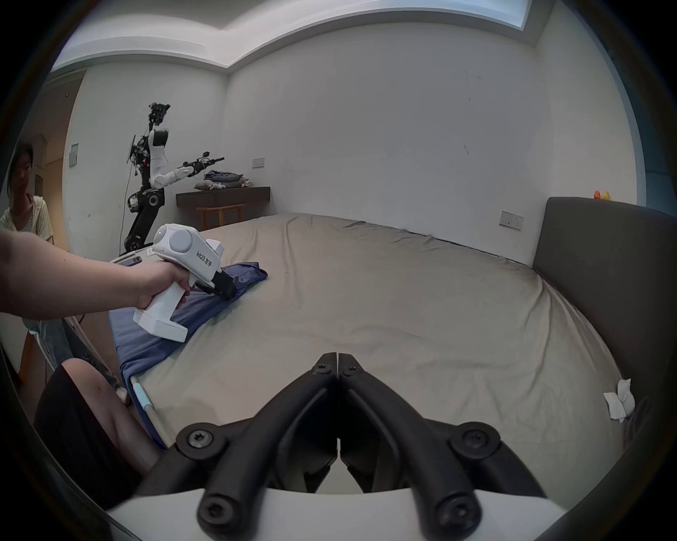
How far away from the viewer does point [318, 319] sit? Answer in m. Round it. 0.40 m
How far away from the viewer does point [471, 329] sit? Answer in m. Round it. 0.39 m
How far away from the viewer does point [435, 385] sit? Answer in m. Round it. 0.26 m
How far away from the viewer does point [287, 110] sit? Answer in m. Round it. 1.39 m
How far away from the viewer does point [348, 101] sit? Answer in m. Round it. 1.17 m
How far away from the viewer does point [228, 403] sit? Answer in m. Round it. 0.20 m
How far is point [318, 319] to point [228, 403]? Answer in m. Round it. 0.24 m
